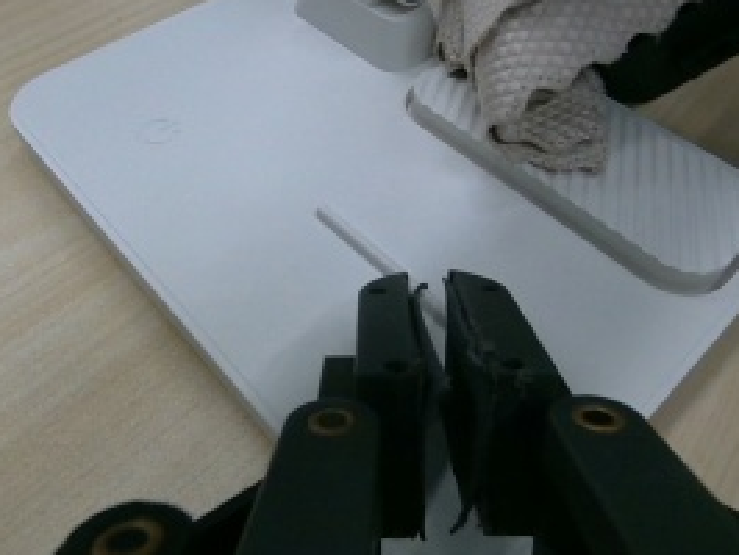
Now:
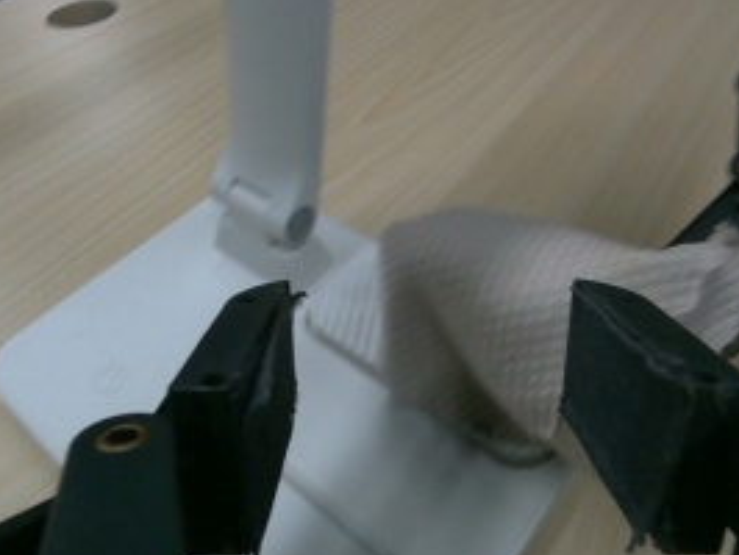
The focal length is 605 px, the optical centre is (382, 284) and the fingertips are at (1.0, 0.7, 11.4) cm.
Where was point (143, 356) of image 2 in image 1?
[198, 112]
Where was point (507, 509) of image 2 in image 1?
[670, 335]
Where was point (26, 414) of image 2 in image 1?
[53, 162]
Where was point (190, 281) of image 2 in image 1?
[261, 45]
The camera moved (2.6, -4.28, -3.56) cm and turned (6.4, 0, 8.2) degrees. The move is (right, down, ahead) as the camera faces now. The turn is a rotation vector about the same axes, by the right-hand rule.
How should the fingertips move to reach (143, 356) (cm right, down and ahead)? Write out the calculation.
Same point in image 1: (198, 112)
Lens distortion: small
Corrected for the turn = (198, 112) rotated by (-6.4, 0, -8.2) degrees = (185, 210)
Shift in y = 210 - 356 = -146 px
Pixels from centre = 210 - 284 = -74 px
Depth = (focal length * move down - pixels from centre * move ahead) / shift = (605 * (-4.28) - (-74) * (-3.56)) / (-146) = (-2589.4 - 263.44) / (-146) = -2852.84 / (-146) = 19.5 cm
Right of the camera = (x - centre x) * depth / focal length = (143 - 382) * 19.5 / 605 = -7.7 cm
Down from the camera = (y - centre y) * depth / focal length = (356 - 284) * 19.5 / 605 = 2.3 cm
From the fingertips = (right, down, depth) - fingertips = (-7.7, 2.3, 19.5) - (1.0, 0.7, 11.4) = (-8.7, 1.6, 8.1) cm
Between the fingers? no
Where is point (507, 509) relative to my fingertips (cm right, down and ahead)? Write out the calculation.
Same point in image 1: (670, 335)
Lens distortion: small
Corrected for the turn = (670, 335) rotated by (-6.4, 0, -8.2) degrees = (683, 361)
Shift in x = 683 - 507 = 176 px
Pixels from centre = 683 - 382 = 301 px
Depth = (focal length * move right - pixels from centre * move ahead) / shift = (605 * 2.6 - 301 * (-3.56)) / 176 = (1573 - (-1071.56)) / 176 = 2644.56 / 176 = 15.0 cm
Right of the camera = (x - centre x) * depth / focal length = (507 - 382) * 15.0 / 605 = 3.1 cm
Down from the camera = (y - centre y) * depth / focal length = (509 - 284) * 15.0 / 605 = 5.6 cm
From the fingertips = (right, down, depth) - fingertips = (3.1, 5.6, 15.0) - (1.0, 0.7, 11.4) = (2.1, 4.9, 3.6) cm
Between the fingers? no
